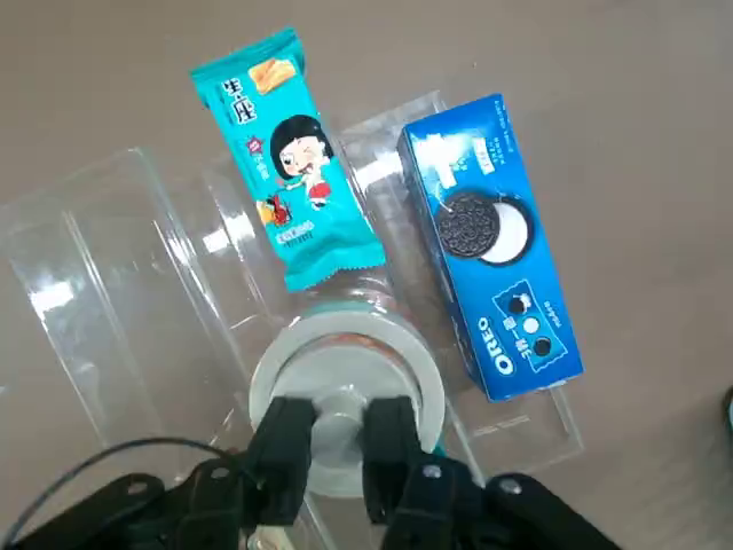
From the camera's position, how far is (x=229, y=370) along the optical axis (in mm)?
350

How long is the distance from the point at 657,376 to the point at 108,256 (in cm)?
44.8

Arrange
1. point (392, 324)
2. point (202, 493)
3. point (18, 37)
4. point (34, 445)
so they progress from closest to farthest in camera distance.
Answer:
point (202, 493) < point (392, 324) < point (18, 37) < point (34, 445)

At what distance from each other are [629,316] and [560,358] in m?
0.13

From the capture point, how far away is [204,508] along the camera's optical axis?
0.286 feet

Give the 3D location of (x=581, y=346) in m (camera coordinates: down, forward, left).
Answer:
(0.054, 0.354, -0.170)

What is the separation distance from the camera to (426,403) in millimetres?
177

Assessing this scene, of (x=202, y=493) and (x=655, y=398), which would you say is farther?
(x=655, y=398)

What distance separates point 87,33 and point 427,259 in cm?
30.4

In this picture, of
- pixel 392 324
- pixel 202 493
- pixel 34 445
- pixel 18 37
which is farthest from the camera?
pixel 34 445

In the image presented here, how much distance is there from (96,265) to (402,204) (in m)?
0.24

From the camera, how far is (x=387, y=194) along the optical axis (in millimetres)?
339

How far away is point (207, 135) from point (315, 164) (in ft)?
0.54

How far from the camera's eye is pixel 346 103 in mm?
334

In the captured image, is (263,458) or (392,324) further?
(392,324)

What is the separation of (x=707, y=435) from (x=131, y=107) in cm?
52.8

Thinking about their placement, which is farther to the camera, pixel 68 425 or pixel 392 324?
pixel 68 425

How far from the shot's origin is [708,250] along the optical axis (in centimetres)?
34.9

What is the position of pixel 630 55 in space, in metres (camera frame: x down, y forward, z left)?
(-0.171, 0.335, -0.199)

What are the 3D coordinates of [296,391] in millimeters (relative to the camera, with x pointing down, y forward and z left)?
(39, 153, 26)

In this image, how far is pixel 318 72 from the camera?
0.33 metres

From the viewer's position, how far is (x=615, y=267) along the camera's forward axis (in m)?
0.35

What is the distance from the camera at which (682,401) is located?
360 mm
